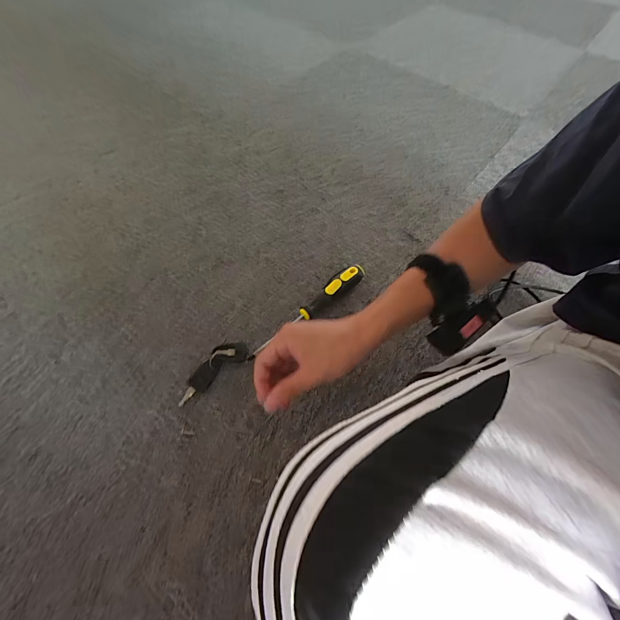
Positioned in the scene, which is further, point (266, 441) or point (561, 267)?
point (266, 441)

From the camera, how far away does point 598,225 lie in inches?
10.45

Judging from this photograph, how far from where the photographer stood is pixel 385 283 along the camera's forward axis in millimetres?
477

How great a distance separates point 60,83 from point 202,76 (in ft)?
0.963

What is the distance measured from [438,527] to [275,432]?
256 mm

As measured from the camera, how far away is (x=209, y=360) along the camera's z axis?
1.310 ft

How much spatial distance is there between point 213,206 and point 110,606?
0.509 meters

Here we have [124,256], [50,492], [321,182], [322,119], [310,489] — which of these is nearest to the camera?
[310,489]

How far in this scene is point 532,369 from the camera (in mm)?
244

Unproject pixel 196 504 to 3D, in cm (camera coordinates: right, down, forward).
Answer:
(-11.8, 20.1, 32.9)

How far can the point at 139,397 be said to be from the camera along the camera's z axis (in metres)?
0.381

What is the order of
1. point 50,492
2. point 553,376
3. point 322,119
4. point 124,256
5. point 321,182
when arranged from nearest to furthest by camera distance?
point 553,376, point 50,492, point 124,256, point 321,182, point 322,119

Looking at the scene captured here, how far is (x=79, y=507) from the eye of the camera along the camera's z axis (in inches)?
12.72

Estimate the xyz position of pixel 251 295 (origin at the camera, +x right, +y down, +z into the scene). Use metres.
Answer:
(-0.084, -0.021, 0.458)

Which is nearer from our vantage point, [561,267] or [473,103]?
[561,267]

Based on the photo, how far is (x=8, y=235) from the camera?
48.4cm

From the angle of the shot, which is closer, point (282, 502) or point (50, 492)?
point (282, 502)

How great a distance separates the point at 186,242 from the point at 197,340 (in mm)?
172

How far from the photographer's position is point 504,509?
0.148m

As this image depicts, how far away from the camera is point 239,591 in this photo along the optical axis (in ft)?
0.965

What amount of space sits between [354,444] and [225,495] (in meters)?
0.232

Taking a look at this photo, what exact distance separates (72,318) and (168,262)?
14.3 cm

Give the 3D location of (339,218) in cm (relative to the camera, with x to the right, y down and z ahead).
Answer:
(5.1, -15.5, 53.9)
